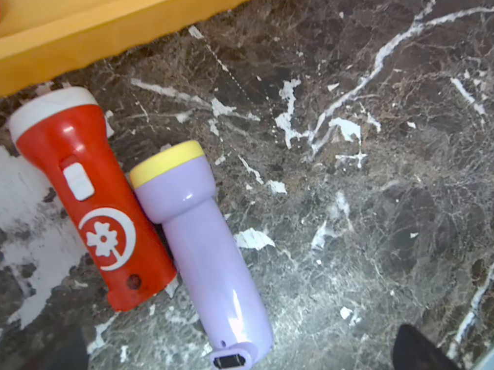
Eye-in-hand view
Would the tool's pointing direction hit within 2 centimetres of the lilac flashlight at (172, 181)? nope
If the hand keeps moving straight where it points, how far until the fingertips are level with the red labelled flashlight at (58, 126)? roughly 9.6 centimetres
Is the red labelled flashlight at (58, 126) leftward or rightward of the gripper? left
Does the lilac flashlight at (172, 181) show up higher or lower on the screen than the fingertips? higher
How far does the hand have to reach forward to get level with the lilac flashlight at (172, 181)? roughly 8.9 centimetres
